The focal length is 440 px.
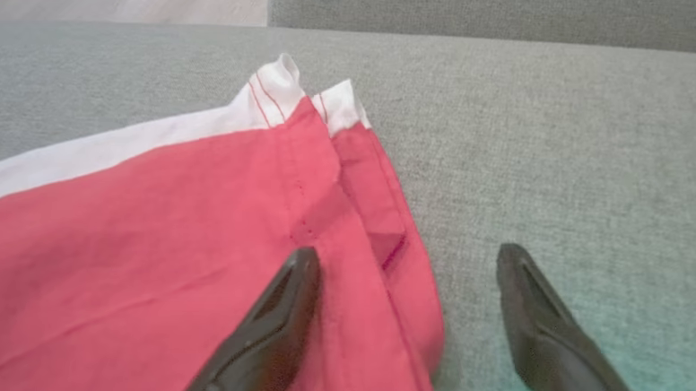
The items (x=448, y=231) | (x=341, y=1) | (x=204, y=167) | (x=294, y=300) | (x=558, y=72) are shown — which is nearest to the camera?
(x=294, y=300)

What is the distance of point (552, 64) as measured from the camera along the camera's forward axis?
0.604ft

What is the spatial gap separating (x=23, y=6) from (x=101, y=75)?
1293mm

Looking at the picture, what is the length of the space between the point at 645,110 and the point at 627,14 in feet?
0.510

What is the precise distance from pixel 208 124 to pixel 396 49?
0.315ft

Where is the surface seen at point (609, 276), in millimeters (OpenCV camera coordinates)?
(67, 21, 105)

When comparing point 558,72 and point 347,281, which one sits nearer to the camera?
point 347,281

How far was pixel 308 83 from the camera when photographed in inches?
7.80

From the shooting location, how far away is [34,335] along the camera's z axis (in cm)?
12.3

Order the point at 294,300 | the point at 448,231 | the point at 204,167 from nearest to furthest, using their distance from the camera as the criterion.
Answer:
the point at 294,300, the point at 448,231, the point at 204,167

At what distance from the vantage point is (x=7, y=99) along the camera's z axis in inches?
9.22

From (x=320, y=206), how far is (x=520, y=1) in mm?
239

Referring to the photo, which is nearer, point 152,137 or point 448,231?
point 448,231

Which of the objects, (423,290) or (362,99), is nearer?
(423,290)

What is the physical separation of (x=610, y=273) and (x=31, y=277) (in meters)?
0.157

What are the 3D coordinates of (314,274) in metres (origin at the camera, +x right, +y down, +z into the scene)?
(-0.008, 0.020, 0.109)

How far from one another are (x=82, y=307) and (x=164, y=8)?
1.107 metres

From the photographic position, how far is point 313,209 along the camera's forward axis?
0.128 m

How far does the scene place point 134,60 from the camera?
0.804 ft

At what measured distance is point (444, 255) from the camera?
0.119 metres

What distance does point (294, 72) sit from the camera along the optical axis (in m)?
0.173

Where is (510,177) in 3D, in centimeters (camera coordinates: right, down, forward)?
(5.1, -0.6, 13.5)

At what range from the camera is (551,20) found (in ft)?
0.922
